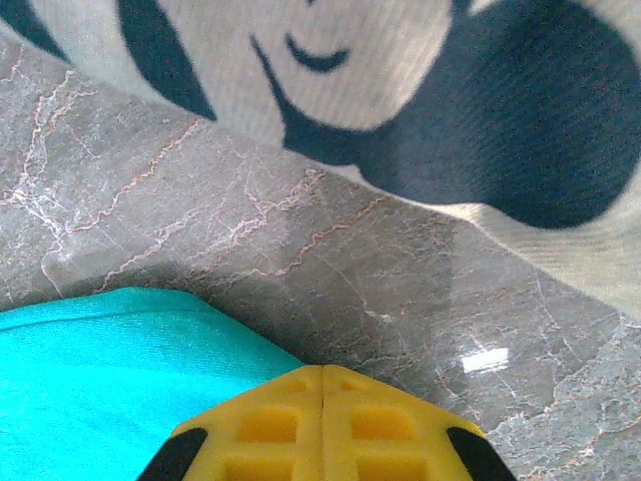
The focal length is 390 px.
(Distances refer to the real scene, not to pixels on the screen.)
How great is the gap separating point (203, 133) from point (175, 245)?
3.5 cm

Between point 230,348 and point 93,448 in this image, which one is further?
point 93,448

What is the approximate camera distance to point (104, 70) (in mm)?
108

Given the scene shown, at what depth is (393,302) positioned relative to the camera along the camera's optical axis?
118 mm

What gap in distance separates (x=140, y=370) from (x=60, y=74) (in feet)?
0.291

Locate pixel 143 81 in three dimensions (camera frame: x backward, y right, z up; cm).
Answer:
(-10.7, -5.0, 4.3)

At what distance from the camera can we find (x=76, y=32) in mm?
103

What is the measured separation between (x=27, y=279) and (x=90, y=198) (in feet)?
0.127

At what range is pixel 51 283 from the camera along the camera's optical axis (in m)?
0.129

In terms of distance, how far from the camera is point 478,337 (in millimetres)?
118

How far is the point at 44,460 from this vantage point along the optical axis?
143 mm

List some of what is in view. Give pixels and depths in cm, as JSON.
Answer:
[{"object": "teal t-shirt", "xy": [101, 381], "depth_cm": 12.3}]

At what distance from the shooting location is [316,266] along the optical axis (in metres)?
0.118

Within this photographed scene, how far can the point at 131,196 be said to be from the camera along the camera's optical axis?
11.8 centimetres

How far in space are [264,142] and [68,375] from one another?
0.097m

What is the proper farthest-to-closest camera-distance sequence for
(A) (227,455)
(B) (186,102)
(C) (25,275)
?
1. (C) (25,275)
2. (B) (186,102)
3. (A) (227,455)

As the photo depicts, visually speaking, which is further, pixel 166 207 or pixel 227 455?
pixel 166 207

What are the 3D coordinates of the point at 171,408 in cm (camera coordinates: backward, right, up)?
(-12.4, -4.9, -5.5)
